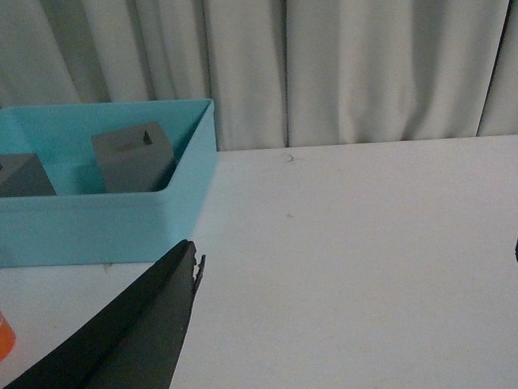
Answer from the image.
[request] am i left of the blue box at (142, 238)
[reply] No.
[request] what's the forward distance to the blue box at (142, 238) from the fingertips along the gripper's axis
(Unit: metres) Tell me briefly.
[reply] The blue box at (142, 238) is 0.252 m ahead.
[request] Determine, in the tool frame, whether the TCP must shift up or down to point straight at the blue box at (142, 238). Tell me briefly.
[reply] It's down in the gripper's frame.
